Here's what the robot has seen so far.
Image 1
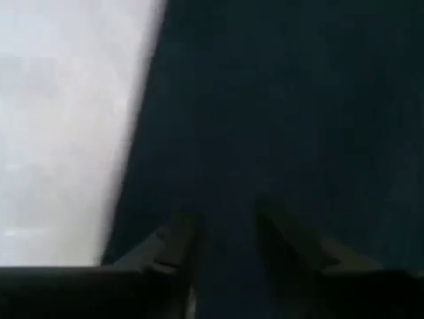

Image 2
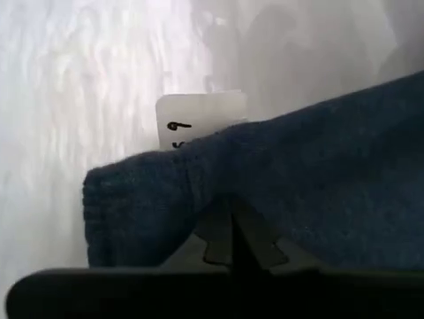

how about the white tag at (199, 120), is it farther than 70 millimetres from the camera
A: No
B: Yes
B: Yes
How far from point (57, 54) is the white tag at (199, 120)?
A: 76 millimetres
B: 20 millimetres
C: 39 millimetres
A: 76 millimetres
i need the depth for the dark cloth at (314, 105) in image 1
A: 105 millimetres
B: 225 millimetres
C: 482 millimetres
B: 225 millimetres
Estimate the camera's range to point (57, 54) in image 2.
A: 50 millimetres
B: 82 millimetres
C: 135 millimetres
C: 135 millimetres
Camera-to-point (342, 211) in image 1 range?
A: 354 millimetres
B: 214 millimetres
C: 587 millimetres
B: 214 millimetres
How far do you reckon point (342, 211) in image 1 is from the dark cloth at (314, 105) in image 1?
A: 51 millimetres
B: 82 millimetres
B: 82 millimetres
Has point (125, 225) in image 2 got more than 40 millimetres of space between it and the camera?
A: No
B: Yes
B: Yes
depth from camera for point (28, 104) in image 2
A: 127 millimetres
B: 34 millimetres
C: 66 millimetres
A: 127 millimetres
